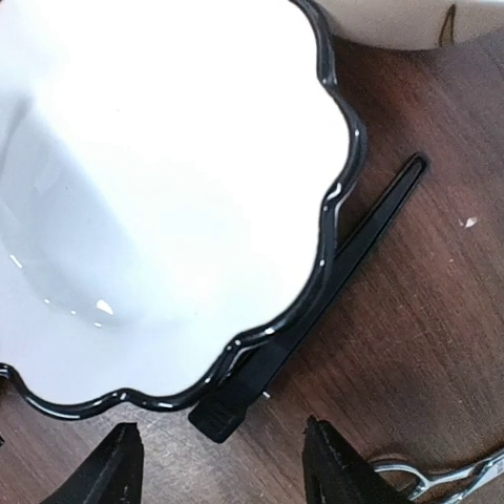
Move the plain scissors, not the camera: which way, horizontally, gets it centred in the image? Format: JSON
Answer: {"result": "left"}
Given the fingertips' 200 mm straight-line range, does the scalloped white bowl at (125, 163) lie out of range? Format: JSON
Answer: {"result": false}
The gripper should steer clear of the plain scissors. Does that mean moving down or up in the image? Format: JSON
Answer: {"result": "up"}
